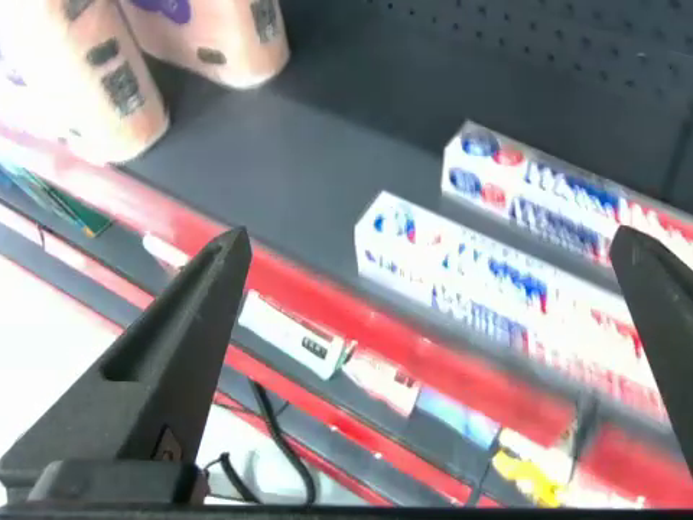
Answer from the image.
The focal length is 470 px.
1. Distance between the surface at (332, 187) and the surface at (305, 289) please
(in inches)
3.6 inches
2. Let me know the depth of the surface at (305, 289). (in inches)
13.7 inches
3. what's the real distance the surface at (208, 107) to the surface at (314, 197)
(in inches)
5.7 inches
4. Pick the nearer of the surface at (314, 197) and the surface at (474, 175).
the surface at (474, 175)
